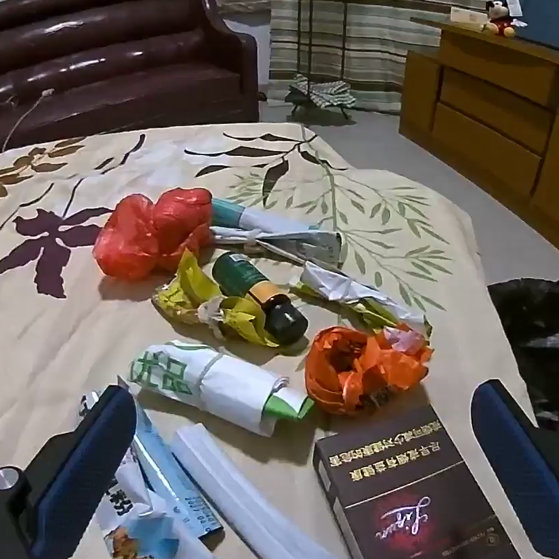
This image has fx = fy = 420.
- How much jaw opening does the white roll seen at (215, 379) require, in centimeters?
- About 2.9 cm
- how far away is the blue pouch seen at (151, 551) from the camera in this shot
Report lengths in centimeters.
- About 12.2 cm
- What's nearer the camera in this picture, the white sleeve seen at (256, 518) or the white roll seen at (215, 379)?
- The white sleeve
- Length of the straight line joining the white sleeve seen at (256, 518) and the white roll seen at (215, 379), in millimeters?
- About 63 mm
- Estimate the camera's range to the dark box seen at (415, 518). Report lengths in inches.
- About 5.1 in
